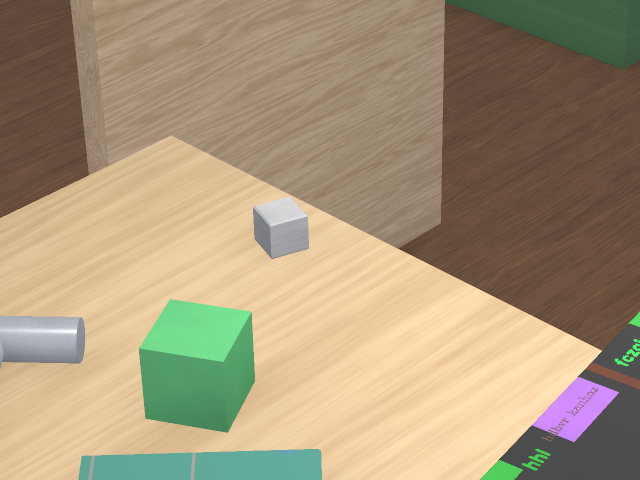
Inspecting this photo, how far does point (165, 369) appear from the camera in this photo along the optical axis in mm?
962

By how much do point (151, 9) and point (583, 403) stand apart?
143.3 cm

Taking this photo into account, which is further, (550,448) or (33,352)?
(33,352)

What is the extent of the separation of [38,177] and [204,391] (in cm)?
182.4

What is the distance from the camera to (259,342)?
104.4cm

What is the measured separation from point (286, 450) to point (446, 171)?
1.816 metres

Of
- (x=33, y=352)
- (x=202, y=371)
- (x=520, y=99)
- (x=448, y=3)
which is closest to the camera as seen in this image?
(x=202, y=371)

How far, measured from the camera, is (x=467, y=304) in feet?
3.520

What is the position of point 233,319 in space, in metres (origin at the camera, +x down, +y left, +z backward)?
(0.044, 0.048, -0.981)

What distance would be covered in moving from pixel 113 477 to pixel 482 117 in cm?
200.9

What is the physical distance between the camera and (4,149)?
2.815 meters

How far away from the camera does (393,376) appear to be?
3.326ft

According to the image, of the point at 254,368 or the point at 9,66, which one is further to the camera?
the point at 9,66

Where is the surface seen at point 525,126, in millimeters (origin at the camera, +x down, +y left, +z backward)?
(-183, -331, -2841)

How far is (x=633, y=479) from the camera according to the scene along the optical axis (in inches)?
23.92

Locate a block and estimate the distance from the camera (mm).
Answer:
(281, 227), 1109 mm

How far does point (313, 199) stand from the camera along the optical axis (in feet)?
7.726

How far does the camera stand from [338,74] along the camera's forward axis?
229.5 cm
